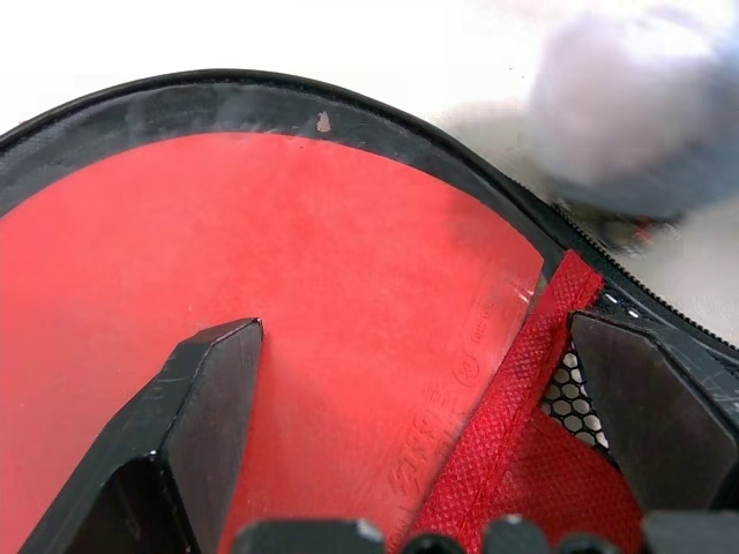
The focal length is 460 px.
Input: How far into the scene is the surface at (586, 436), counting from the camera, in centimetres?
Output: Approx. 9 cm.
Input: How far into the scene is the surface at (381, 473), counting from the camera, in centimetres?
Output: Approx. 9 cm.
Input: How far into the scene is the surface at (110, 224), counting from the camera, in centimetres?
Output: Approx. 12 cm.
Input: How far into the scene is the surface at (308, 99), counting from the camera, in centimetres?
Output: Approx. 14 cm.
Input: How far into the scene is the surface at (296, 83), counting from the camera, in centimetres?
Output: Approx. 15 cm.
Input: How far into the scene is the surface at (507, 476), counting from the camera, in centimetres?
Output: Approx. 9 cm.
